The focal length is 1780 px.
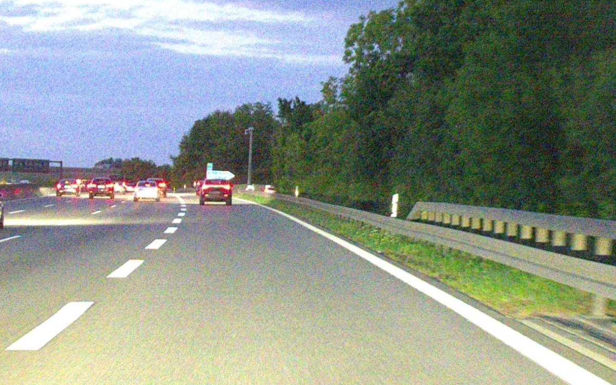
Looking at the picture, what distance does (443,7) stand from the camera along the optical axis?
62291 mm

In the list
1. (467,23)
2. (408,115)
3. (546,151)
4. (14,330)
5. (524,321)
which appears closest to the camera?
(14,330)

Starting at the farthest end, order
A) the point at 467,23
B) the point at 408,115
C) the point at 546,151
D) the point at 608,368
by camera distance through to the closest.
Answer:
the point at 408,115
the point at 467,23
the point at 546,151
the point at 608,368

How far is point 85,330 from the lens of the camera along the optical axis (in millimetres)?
18010

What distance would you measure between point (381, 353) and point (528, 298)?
6.66 m

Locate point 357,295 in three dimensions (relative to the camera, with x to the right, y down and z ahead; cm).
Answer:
(66, 137, 2372)

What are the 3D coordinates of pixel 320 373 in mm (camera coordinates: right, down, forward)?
(105, 1433, 14172)

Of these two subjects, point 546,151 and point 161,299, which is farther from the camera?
point 546,151

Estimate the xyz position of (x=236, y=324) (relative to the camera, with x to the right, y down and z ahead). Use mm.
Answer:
(-757, 1387, 18814)

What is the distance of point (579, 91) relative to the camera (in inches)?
1358

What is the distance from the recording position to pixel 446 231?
33.1m

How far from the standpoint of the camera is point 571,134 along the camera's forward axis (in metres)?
35.9

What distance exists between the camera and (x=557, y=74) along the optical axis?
36.9m

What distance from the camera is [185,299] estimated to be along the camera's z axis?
2265 cm

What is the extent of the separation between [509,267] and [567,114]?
402 inches

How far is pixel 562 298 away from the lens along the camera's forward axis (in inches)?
792

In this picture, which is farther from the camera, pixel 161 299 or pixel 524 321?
pixel 161 299

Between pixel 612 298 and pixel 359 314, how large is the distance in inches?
113

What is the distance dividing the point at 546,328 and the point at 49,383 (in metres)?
6.68

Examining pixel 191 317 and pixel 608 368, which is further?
pixel 191 317

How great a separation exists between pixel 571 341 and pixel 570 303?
121 inches

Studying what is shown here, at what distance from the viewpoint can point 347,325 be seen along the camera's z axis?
62.0 feet

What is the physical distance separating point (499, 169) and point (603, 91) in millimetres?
9655
